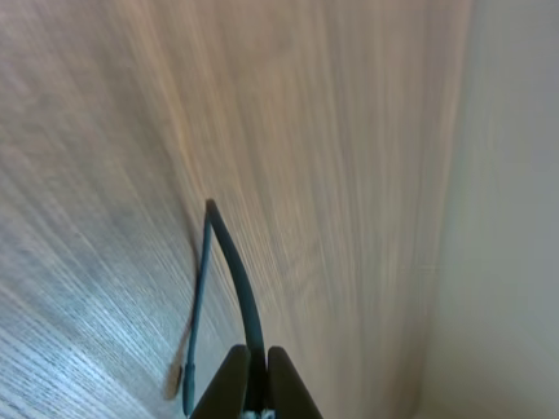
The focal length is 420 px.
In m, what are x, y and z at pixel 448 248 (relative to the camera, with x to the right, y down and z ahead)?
(0.264, 0.062, 0.666)

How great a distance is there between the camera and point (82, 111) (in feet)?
0.539

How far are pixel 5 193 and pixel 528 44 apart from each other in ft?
1.563

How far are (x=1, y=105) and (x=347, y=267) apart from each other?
33.4cm

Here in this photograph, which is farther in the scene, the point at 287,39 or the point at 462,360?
the point at 462,360

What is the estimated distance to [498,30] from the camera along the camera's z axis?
1.437ft

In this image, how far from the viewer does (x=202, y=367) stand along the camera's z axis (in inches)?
11.22

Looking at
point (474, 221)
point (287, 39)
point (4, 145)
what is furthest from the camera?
point (474, 221)

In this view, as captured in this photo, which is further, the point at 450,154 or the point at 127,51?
the point at 450,154

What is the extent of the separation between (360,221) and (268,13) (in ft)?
0.756

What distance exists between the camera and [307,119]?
0.284m

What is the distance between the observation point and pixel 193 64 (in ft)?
0.649

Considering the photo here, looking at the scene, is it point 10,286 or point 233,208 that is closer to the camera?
point 10,286

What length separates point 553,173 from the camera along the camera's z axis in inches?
19.52

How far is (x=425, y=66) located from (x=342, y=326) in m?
0.279

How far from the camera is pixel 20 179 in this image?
15.4 centimetres

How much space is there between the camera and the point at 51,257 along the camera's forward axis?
0.571 ft

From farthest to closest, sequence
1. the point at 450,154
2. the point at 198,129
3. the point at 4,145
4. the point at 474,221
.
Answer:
the point at 474,221
the point at 450,154
the point at 198,129
the point at 4,145

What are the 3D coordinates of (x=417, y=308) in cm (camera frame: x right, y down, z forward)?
(22.5, 16.2, 69.2)

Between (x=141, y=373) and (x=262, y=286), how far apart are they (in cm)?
10.4

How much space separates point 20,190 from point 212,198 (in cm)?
10.3

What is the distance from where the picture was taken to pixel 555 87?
441 mm

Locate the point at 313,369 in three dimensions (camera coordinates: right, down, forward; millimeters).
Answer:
(36, 170, 442)
